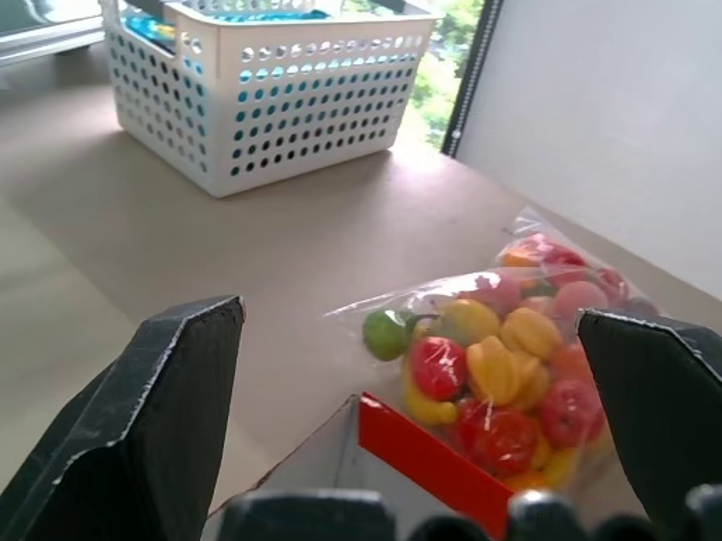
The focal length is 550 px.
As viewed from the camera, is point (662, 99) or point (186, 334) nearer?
point (186, 334)

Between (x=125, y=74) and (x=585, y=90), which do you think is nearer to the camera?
(x=125, y=74)

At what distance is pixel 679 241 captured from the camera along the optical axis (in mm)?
764

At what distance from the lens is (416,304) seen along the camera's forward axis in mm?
311

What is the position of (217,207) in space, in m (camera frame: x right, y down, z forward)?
(-0.110, -0.049, 0.432)

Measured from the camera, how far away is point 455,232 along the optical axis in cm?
46.4

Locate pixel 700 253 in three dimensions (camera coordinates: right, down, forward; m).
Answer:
(0.473, -0.024, 0.750)

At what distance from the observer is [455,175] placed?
0.563m

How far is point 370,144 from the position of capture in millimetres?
555

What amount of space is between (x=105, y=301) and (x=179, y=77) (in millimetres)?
174

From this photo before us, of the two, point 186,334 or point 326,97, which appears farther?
point 326,97

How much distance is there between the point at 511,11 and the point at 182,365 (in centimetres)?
90.7

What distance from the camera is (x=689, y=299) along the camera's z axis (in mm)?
438

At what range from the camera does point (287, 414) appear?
0.275m

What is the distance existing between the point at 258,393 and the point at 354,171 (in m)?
0.294

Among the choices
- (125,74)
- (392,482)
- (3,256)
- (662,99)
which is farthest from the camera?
(662,99)

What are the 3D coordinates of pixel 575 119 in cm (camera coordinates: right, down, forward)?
(32.2, -22.6, 82.0)

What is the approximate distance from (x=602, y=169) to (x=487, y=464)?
26.97 inches

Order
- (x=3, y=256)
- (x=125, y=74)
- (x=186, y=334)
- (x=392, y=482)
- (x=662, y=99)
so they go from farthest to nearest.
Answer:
(x=662, y=99) > (x=125, y=74) > (x=3, y=256) > (x=392, y=482) > (x=186, y=334)

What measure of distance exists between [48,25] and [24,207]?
0.673 feet

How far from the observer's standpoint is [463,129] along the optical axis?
0.947 m

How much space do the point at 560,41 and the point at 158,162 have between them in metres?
0.621

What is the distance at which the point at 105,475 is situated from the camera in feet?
0.188
